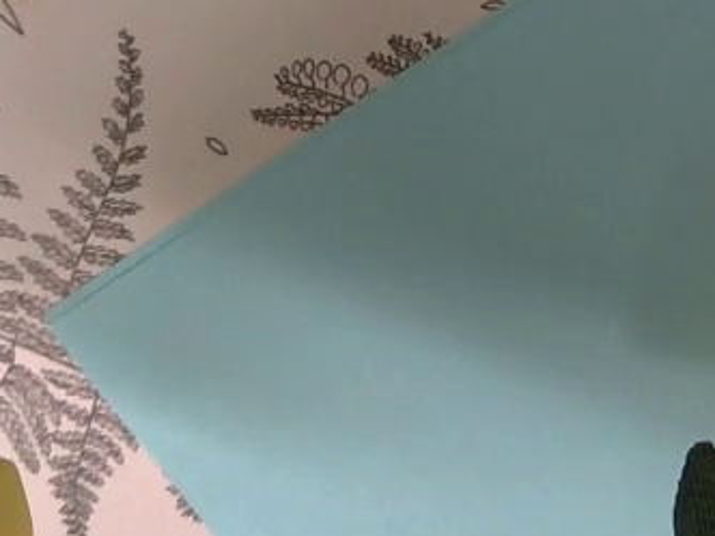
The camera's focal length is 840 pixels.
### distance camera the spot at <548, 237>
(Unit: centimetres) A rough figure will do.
11

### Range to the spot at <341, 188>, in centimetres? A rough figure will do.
11

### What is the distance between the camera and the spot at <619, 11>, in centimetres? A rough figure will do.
10

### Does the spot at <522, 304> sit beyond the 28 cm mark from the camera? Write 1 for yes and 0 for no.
0

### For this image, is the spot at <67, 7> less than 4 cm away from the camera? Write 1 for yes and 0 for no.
0

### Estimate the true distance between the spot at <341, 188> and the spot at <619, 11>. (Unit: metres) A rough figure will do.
0.04

